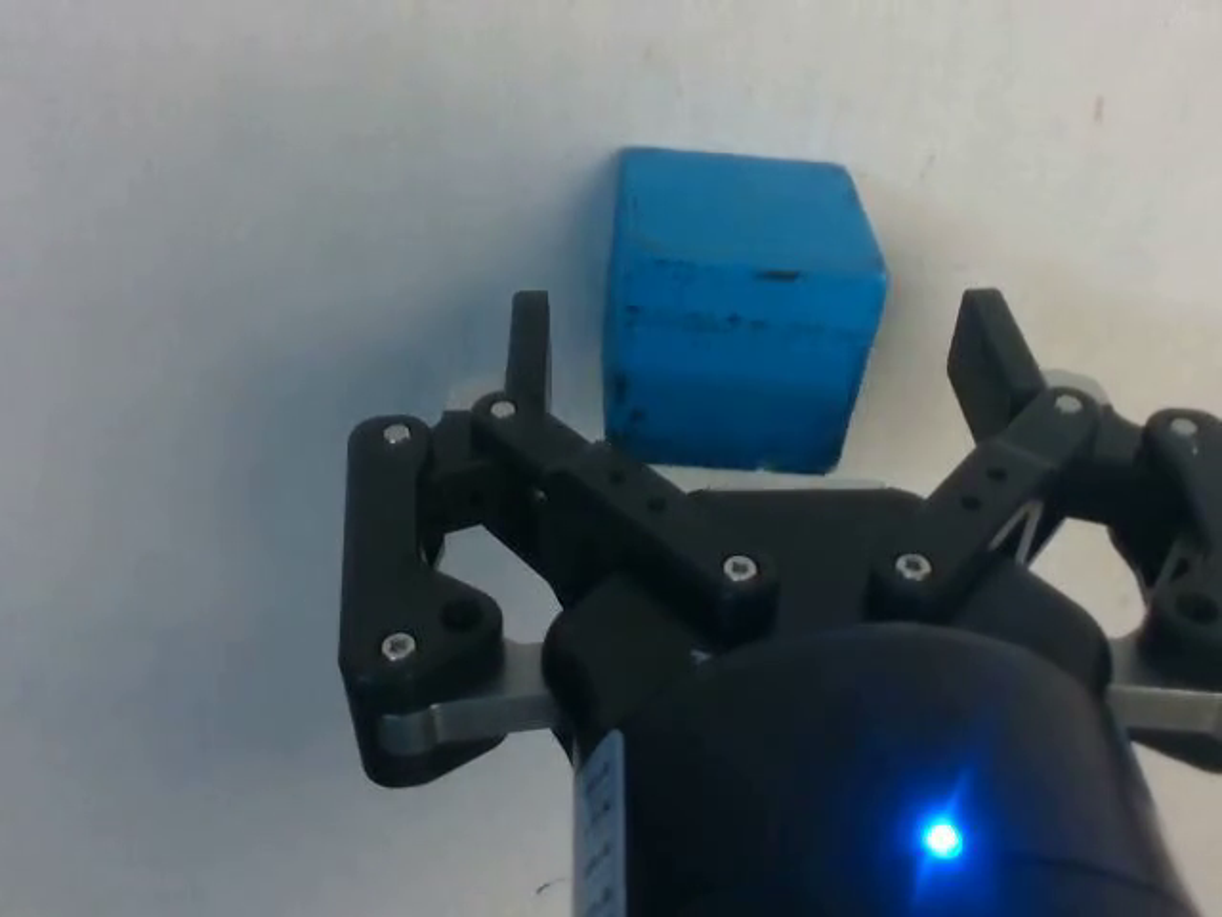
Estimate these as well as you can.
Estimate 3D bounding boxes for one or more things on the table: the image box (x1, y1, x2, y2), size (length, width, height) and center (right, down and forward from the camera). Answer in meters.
1. blue cube: [603, 149, 888, 472]; [0.049, 0.045, 0.056]; [0.023, -0.034, 0.245] m

